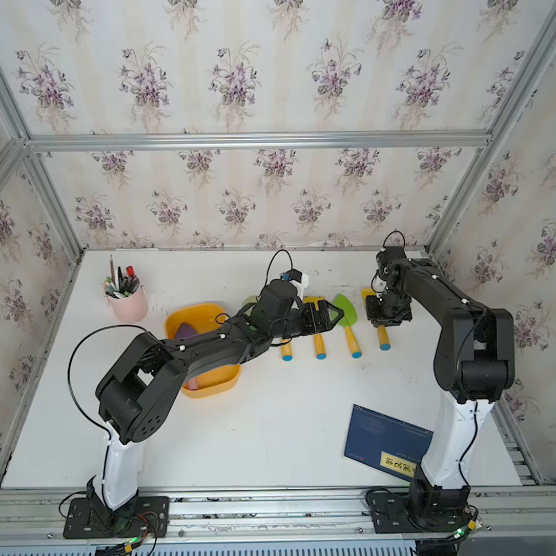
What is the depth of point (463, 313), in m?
0.562
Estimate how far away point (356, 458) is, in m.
0.811
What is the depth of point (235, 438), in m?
0.854
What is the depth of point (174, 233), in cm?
122.9
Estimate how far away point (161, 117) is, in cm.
94.4
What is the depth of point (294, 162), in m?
1.055
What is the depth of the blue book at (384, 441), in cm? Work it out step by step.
Edge pixels: (375, 466), (392, 416)
Real span ≈ 12.3 cm
Apparent span = √((392 − 375)² + (466 − 416)²) = 53 px
Focal length ≈ 370 px
Distance = focal length × real span ÷ apparent span = 370 × 12.3 ÷ 53 = 85.9 cm
